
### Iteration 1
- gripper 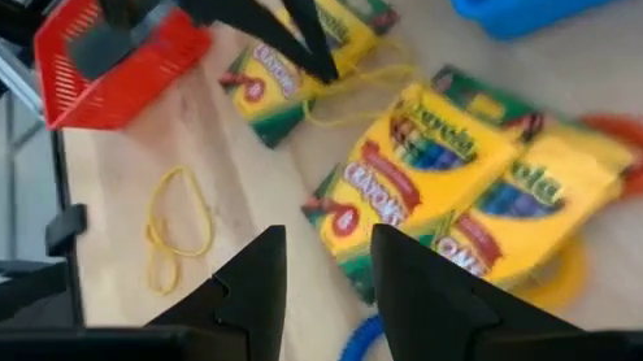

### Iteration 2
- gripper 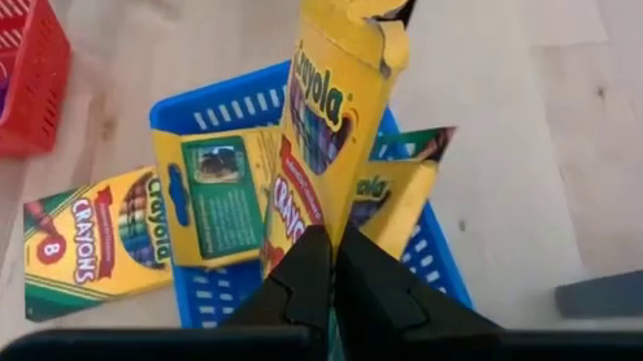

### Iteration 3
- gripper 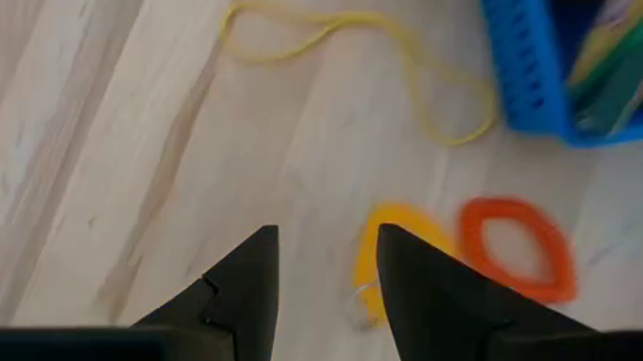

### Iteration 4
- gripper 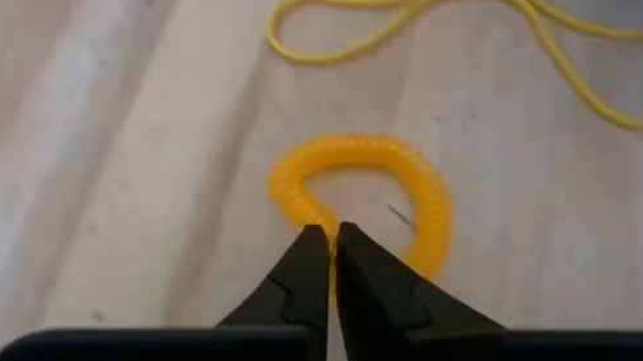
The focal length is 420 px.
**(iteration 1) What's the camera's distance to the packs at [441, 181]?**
19.4 cm

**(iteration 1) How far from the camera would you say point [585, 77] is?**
20.1 cm

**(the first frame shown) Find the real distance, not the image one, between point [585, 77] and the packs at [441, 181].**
8.3 cm

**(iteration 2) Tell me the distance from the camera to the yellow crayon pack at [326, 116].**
10.2 cm

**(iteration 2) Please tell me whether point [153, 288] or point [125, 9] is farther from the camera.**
point [125, 9]

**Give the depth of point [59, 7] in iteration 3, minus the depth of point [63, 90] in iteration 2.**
-8.1 cm

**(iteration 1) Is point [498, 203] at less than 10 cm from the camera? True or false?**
false

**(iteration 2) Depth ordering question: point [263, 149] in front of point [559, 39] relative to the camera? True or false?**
true

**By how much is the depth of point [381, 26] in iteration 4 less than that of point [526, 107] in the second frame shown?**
10.3 cm

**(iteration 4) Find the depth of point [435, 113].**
14.2 cm

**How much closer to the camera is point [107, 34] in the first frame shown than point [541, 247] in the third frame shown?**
3.2 cm

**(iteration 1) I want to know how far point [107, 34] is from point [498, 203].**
18.5 cm

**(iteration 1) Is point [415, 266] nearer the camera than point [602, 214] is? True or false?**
true

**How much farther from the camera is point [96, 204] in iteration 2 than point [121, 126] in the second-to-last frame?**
4.3 cm

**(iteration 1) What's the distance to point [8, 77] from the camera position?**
39.0 cm

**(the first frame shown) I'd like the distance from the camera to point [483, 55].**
22.4 cm

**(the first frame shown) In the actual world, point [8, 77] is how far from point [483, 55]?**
43.3 cm

